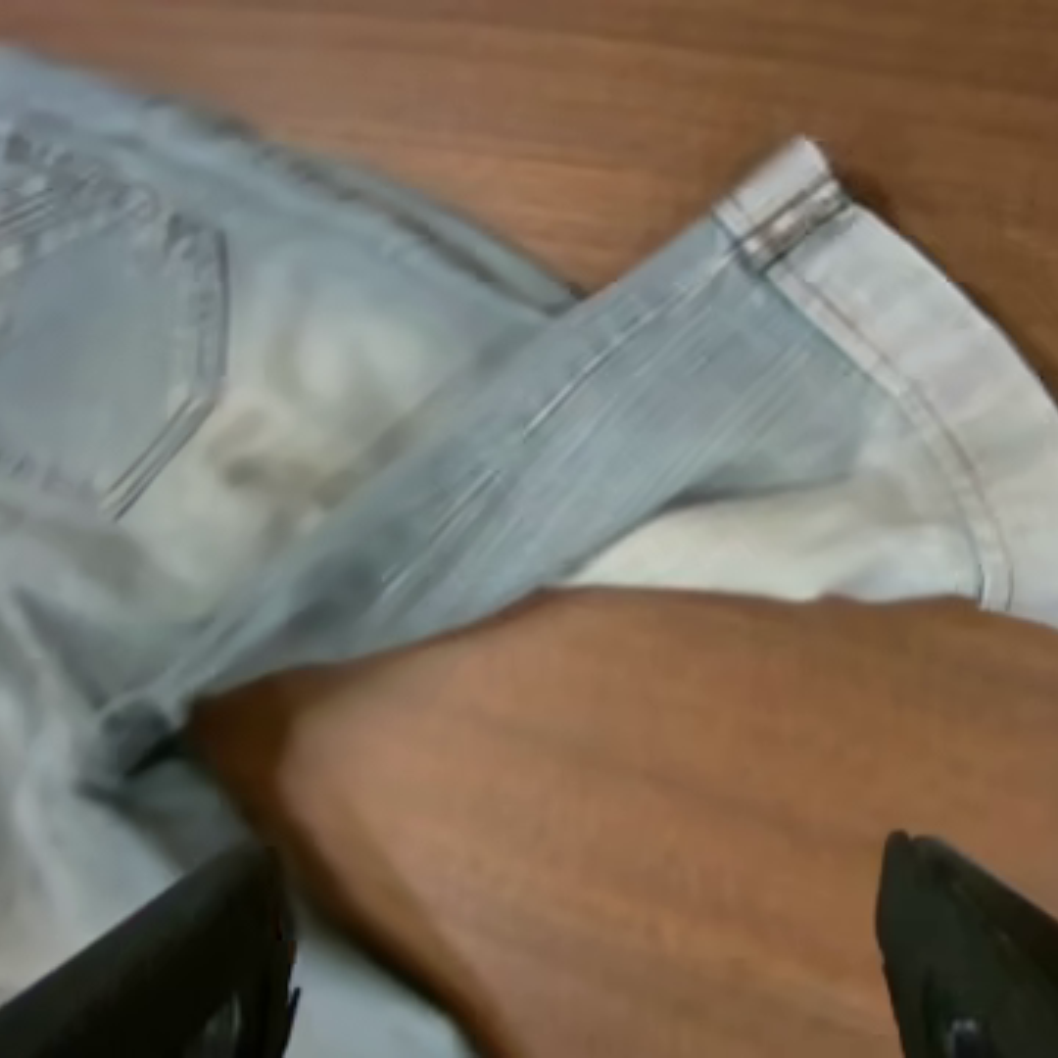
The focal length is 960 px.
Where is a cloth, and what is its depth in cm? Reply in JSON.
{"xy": [157, 424], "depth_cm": 35.7}
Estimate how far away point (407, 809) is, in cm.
32.7
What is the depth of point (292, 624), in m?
0.337
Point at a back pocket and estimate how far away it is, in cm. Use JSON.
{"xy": [77, 377], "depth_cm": 36.7}
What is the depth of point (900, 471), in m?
0.287
